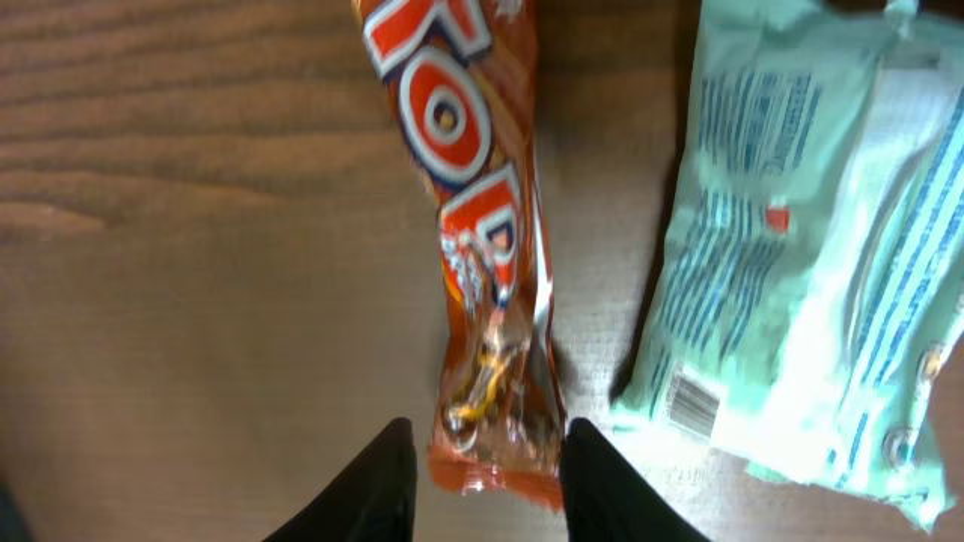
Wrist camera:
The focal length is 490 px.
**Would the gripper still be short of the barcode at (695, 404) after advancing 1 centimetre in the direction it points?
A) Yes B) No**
A)

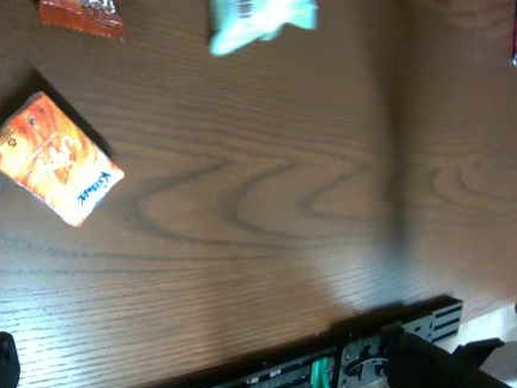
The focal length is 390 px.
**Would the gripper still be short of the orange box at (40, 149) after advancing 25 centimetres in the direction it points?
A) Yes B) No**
B)

